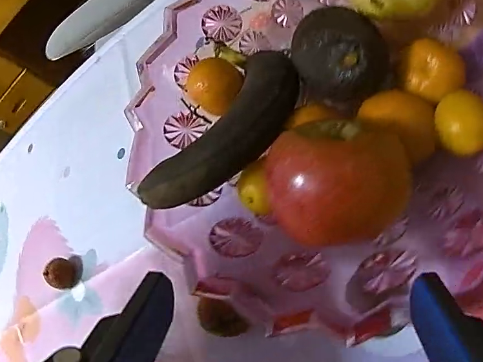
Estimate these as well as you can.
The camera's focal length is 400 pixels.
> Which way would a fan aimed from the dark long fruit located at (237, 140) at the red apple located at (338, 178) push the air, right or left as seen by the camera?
right
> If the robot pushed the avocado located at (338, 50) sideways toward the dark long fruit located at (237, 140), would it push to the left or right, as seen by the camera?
left
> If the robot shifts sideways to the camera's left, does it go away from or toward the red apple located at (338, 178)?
away from
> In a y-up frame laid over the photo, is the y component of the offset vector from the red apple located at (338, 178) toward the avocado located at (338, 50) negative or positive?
positive
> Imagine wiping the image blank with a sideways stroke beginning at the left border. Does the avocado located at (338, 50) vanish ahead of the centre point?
no
